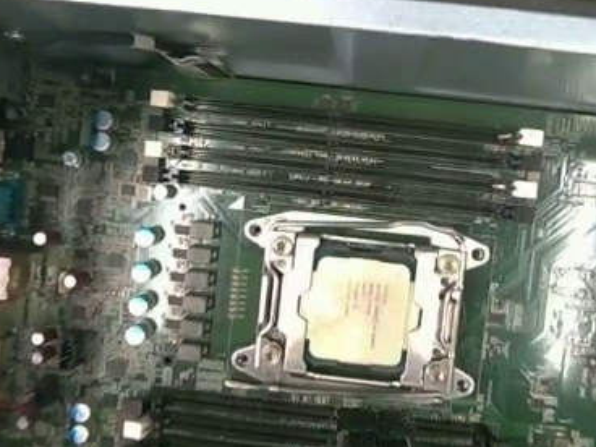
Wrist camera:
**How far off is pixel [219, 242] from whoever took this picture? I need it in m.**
0.282 meters

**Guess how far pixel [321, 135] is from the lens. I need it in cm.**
27.3 centimeters

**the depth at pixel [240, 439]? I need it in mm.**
285 millimeters

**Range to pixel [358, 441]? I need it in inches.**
5.6 inches

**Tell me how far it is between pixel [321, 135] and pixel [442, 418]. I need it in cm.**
13.4 centimeters

